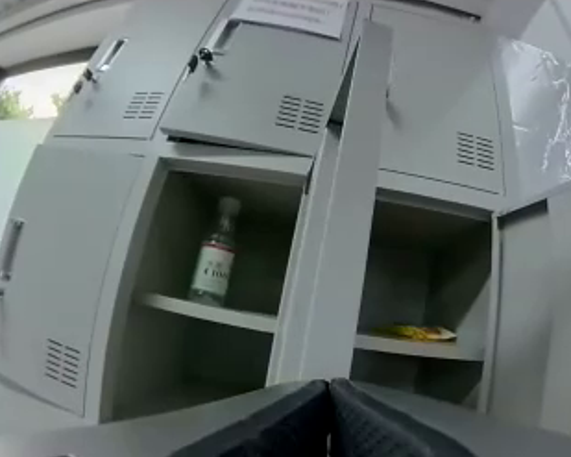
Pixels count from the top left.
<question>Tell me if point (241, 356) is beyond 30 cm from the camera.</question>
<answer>yes</answer>
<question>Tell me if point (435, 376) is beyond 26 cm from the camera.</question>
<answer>yes</answer>
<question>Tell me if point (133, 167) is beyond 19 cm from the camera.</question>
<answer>yes</answer>
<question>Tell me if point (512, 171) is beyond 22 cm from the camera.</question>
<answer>yes</answer>
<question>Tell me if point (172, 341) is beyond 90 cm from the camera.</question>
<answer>no</answer>
